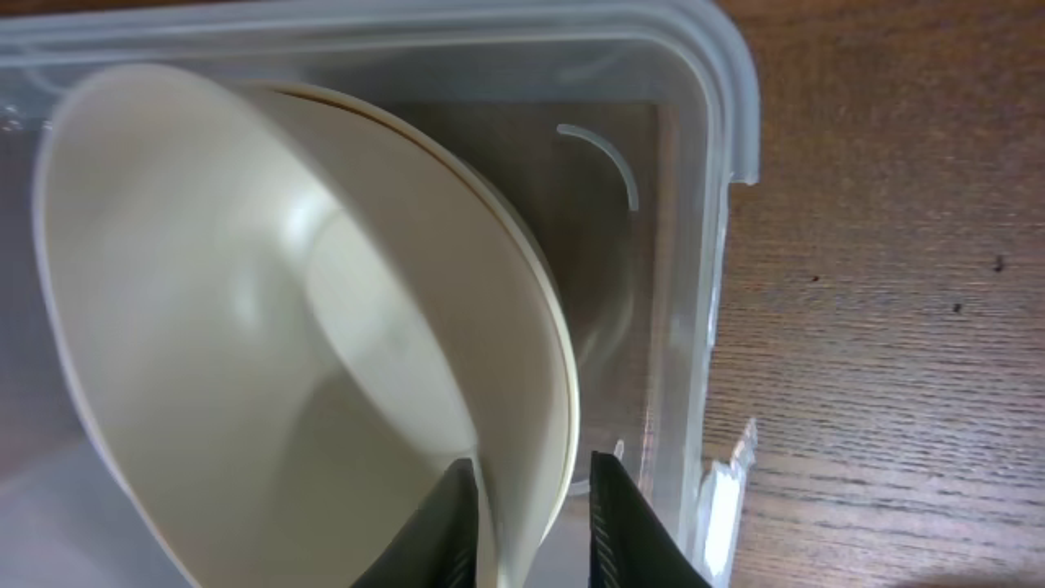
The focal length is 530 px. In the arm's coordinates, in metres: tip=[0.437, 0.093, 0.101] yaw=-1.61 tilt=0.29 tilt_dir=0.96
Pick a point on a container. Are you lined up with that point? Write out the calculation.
Container: at (495, 72)
Spot straight below the gripper: (591, 310)
Offset right in the image: about -0.036 m
Offset up in the image: about 0.083 m
Image right, in the arm's axes = (cos(yaw), sin(yaw)) = (cos(-1.61), sin(-1.61)) = (-0.039, -0.999)
Image up, in the arm's axes = (-sin(yaw), cos(yaw)) = (0.999, -0.039)
Move = offset right * image right + offset up * image up = -0.036 * (-0.039, -0.999) + 0.083 * (0.999, -0.039) = (0.084, 0.033) m
New position = tip + move = (0.437, 0.093) + (0.084, 0.033) = (0.521, 0.126) m
Distance to move = sqrt(0.084^2 + 0.033^2) = 0.090 m
Lined up (within 0.02 m)? 0.090 >= 0.02, so no
